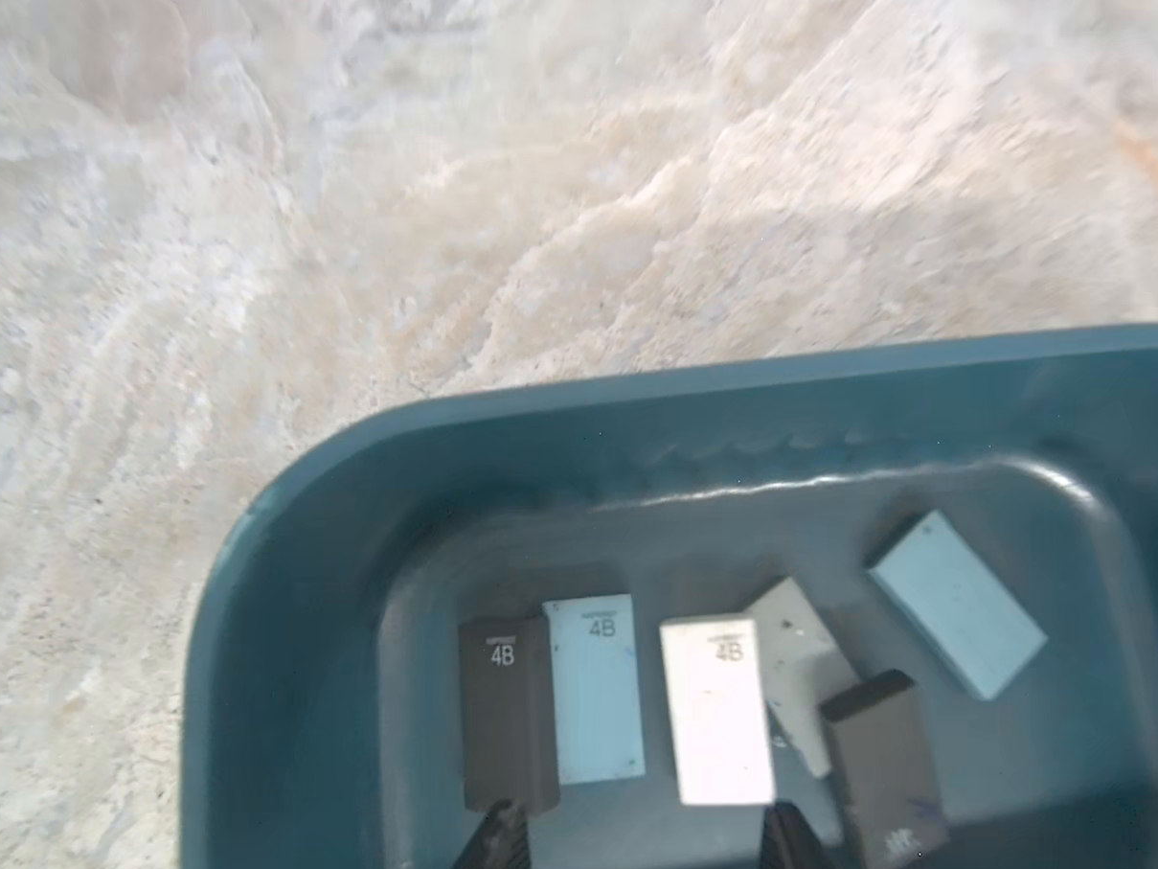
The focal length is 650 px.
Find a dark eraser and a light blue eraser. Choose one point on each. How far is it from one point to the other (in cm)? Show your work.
Dark eraser: pixel (504, 650), depth: about 16.6 cm
Light blue eraser: pixel (939, 582), depth: about 17.9 cm
Offset across the image: about 11.8 cm
Depth offset = 17.9 - 16.6 = 1.3 cm
Straight-line distance = sqrt(offset across the image^2 + depth offset^2) = sqrt(11.8^2 + 1.3^2) = 11.9 cm
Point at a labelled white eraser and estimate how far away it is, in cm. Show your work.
Position in the image: (708, 646)
Edge pixels: (670, 718), (763, 707)
Size in the image = sqrt((763 - 670)^2 + (718 - 707)^2) = 94 px
True size: about 2.4 cm
Distance from the camera = focal length * true size / size in the image = 650 * 2.4 / 94 = 16.6 cm
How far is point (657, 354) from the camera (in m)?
0.20
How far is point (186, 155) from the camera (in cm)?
20.1
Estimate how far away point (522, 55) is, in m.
0.21
